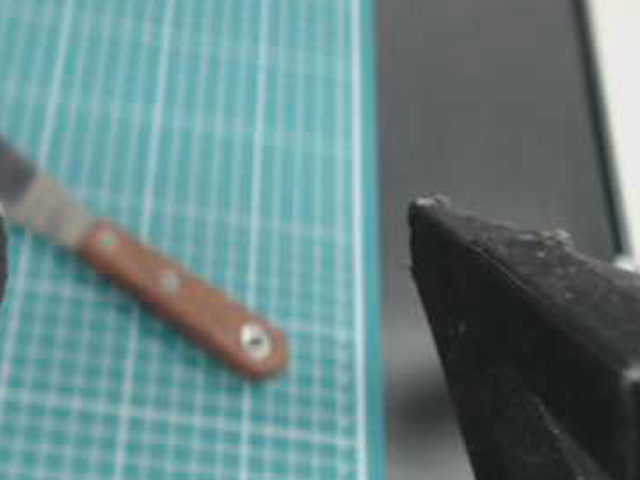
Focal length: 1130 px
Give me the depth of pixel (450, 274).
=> It's 144 mm away.
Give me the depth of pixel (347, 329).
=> It's 500 mm away.
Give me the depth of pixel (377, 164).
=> It's 555 mm away.
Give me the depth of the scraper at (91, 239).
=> It's 471 mm away.
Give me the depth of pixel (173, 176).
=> It's 516 mm away.
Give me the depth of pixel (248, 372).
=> It's 465 mm away.
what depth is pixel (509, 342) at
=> 121 mm from the camera.
